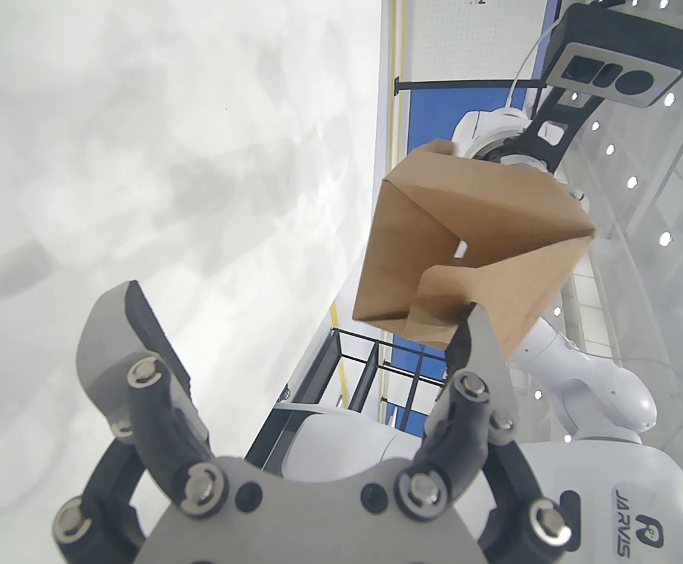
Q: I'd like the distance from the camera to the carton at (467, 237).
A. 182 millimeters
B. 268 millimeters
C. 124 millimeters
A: C
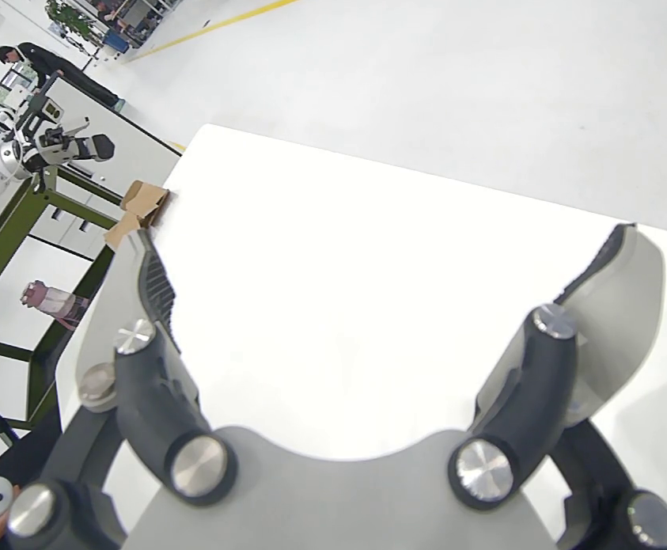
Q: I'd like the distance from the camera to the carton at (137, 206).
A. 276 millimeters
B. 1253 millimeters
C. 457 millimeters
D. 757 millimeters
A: D
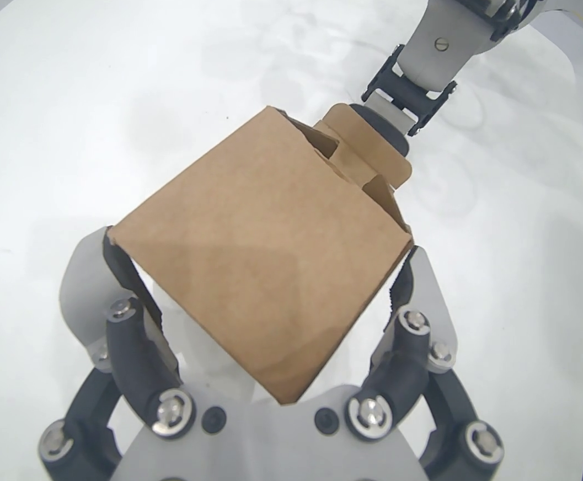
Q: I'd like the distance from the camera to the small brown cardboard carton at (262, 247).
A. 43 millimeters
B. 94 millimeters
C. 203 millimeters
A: B
